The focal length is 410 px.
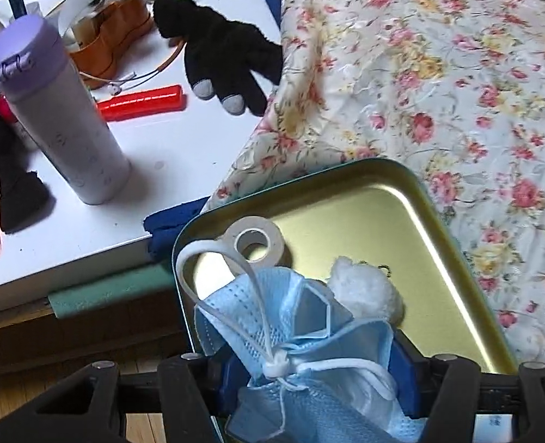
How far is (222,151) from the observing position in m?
0.38

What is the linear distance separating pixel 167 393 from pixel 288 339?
0.05 m

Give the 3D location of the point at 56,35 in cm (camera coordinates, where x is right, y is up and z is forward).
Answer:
(-15.3, 12.9, 23.3)

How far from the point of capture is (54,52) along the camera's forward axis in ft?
0.77

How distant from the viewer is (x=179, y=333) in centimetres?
57.3

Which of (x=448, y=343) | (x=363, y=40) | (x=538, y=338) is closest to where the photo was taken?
(x=538, y=338)

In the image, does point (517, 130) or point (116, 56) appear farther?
point (116, 56)

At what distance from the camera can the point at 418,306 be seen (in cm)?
28.0

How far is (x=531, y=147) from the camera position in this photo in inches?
10.22

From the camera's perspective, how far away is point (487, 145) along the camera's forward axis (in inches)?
10.63

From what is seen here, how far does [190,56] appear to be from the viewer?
424 mm

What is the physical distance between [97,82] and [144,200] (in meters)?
0.18

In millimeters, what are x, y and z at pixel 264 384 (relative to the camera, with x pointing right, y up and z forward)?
(-3, -49, 117)

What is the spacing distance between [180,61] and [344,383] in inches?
16.72

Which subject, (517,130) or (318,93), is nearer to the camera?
(517,130)

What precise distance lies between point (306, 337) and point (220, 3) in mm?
507

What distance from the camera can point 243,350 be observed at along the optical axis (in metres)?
0.12

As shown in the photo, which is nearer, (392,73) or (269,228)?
(269,228)

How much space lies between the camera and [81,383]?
82 mm

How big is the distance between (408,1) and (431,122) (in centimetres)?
14.5

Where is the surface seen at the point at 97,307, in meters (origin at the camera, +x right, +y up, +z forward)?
(-0.178, -0.083, 0.378)

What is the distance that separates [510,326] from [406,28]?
0.27 metres

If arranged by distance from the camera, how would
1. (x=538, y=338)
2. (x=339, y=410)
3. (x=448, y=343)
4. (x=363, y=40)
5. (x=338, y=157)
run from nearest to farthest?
(x=339, y=410), (x=538, y=338), (x=448, y=343), (x=338, y=157), (x=363, y=40)
